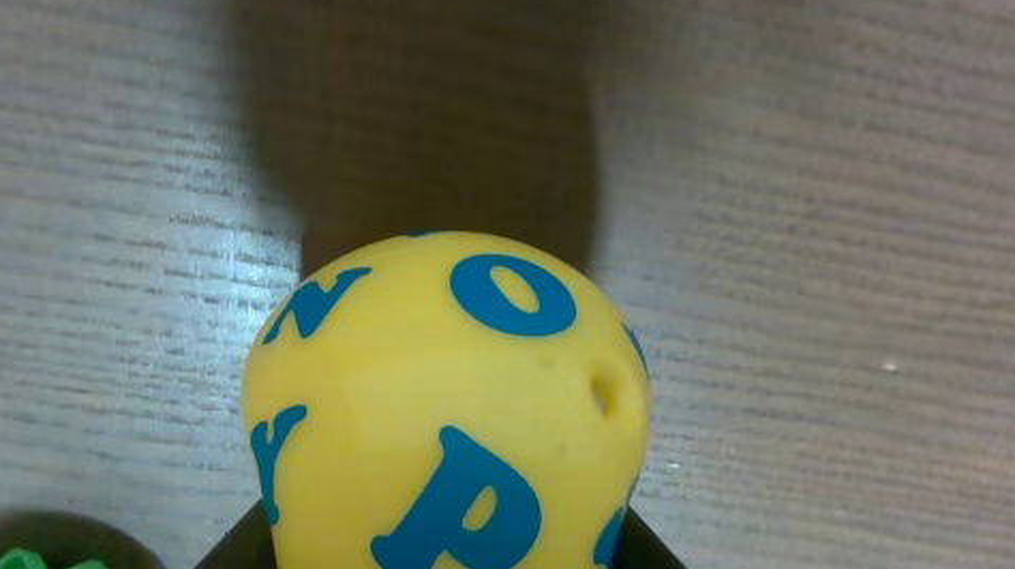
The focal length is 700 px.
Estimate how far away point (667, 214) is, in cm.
12.0
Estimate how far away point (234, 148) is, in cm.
11.3
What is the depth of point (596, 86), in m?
0.110
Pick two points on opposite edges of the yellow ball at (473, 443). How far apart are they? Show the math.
Real size ≈ 4.3 cm
Opposite edges: (253, 443), (645, 443)
Size in pixels = 645 - 253 = 392 px
